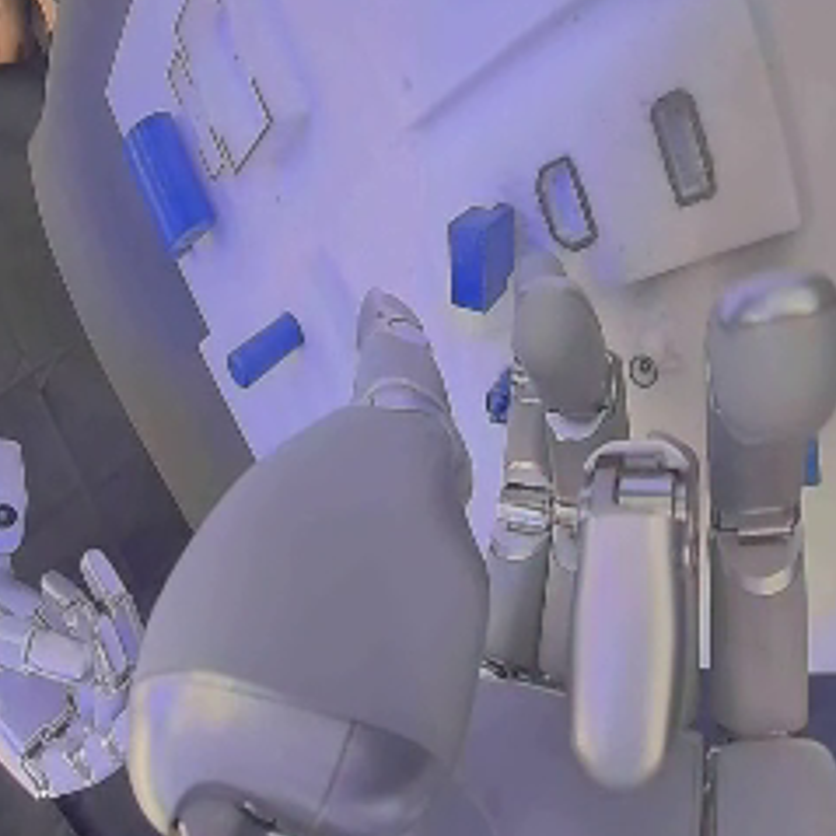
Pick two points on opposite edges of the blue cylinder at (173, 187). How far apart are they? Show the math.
Actual span ≈ 6.5 cm
Edge pixels: (145, 121), (196, 240)
Apparent span = √((196 - 145)² + (240 - 121)²) = 129 px
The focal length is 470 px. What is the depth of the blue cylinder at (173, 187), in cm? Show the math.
Distance from the camera = focal length · actual span / apparent span = 470 · 6.5 / 129 = 23.7 cm
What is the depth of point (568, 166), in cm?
13.2
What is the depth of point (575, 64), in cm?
11.9
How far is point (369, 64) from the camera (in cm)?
15.6
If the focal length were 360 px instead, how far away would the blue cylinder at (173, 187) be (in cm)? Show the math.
Distance from the camera = focal length · actual span / apparent span = 360 · 6.5 / 129 = 18.1 cm
